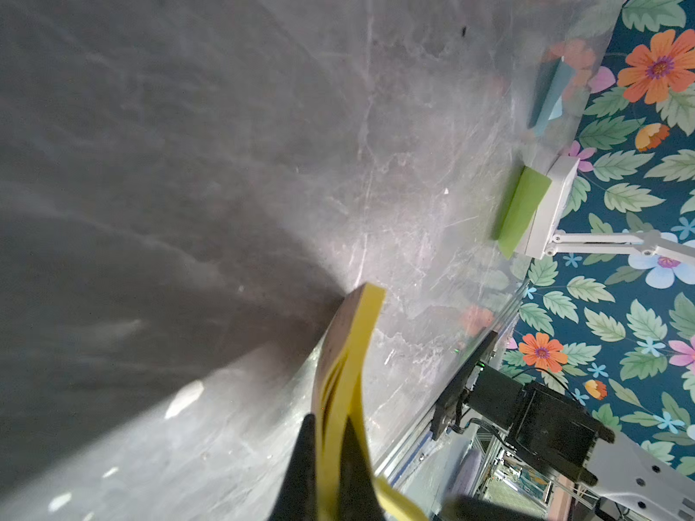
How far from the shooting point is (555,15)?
0.779ft

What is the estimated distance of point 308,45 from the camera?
0.084 m

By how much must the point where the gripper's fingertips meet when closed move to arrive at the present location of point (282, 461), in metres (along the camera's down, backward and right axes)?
(0.042, -0.048, -0.028)

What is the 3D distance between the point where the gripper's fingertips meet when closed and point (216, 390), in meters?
0.041

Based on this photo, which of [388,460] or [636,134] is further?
[636,134]

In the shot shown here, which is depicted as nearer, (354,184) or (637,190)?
(354,184)

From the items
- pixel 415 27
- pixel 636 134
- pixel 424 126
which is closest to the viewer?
pixel 415 27

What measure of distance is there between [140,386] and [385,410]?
0.194 m

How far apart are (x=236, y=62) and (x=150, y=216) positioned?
0.041 metres

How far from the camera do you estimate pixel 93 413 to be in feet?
0.230

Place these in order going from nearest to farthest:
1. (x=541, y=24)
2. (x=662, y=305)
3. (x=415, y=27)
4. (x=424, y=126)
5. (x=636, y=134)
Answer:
(x=415, y=27), (x=424, y=126), (x=541, y=24), (x=636, y=134), (x=662, y=305)

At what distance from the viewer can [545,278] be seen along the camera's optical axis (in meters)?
0.637

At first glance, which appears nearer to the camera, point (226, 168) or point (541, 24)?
point (226, 168)

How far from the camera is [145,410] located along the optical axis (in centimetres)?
8.0

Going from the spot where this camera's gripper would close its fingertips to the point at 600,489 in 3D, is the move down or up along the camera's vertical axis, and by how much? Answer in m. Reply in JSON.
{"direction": "down", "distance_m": 0.161}

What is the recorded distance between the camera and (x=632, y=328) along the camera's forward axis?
56.8 centimetres

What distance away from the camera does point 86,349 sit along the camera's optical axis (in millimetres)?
65

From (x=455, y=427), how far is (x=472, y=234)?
0.955ft

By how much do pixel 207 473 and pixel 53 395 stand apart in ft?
0.214

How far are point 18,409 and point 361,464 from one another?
77mm

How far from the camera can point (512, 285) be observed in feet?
1.640

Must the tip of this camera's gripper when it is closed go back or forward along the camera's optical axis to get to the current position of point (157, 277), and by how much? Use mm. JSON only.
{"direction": "back", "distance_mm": 23}

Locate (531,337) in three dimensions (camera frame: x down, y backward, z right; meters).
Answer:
(0.164, -0.685, 0.415)

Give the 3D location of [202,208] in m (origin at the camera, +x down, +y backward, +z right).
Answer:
(-0.013, -0.075, -0.039)

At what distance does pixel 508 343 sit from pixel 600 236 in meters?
0.314

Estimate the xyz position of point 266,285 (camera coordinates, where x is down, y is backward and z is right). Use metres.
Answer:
(0.008, -0.100, -0.029)

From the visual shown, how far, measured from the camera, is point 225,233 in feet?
0.270
